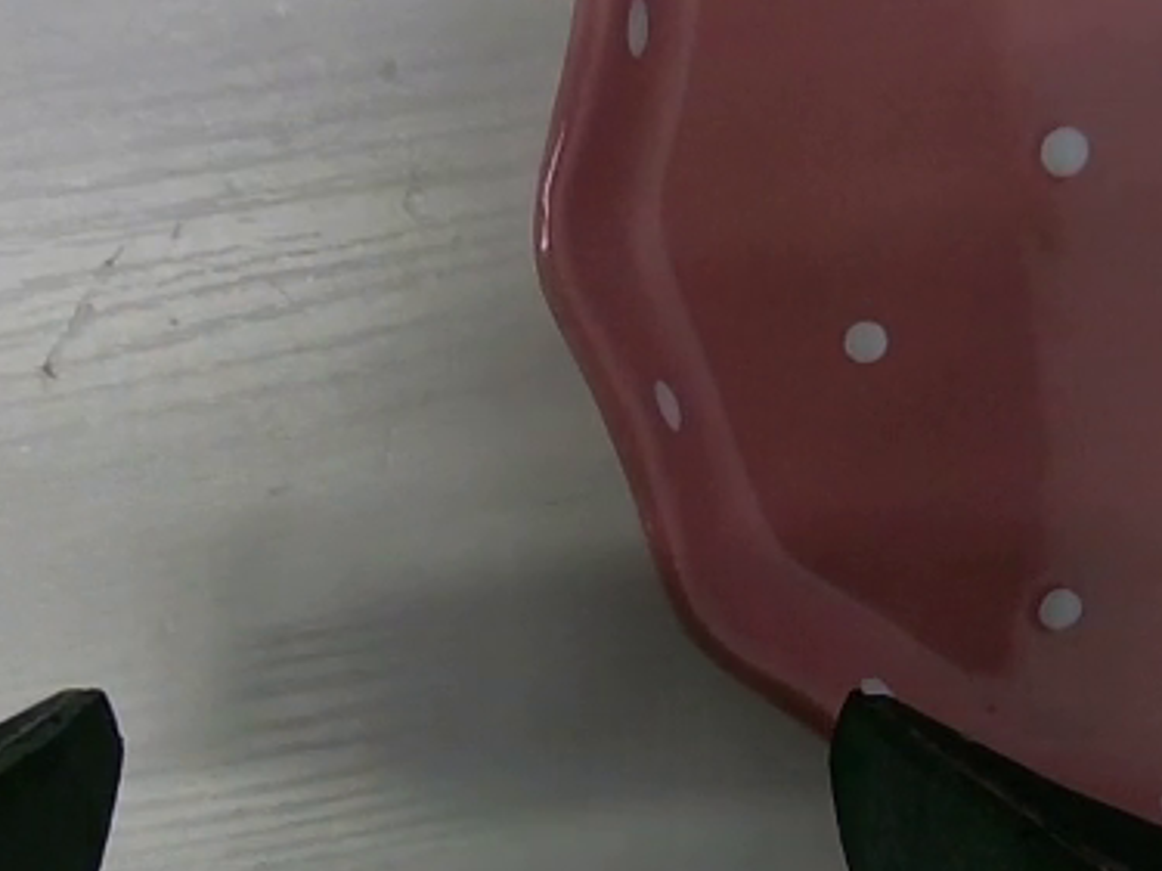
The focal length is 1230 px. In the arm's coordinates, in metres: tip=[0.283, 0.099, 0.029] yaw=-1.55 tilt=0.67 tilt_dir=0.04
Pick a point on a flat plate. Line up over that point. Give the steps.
Flat plate: pixel (1036, 246)
Where the gripper would land: (473, 657)
Error right in the picture ≈ 0.074 m
Error up in the picture ≈ 0.056 m
Picture right, in the arm's axes = (cos(yaw), sin(yaw)) = (cos(-1.55), sin(-1.55)) = (0.021, -1.000)
Picture up, in the arm's axes = (-sin(yaw), cos(yaw)) = (1.000, 0.021)
Move = error right × picture right + error up × picture up = 0.074 × (0.021, -1.000) + 0.056 × (1.000, 0.021) = (0.058, -0.073) m
Target = tip + move = (0.283, 0.099) + (0.058, -0.073) = (0.341, 0.026) m
Distance to move = √(0.058² + (-0.073)²) = 0.093 m
Lined up to begin with (within 0.02 m)? 0.093 ≥ 0.02, so no
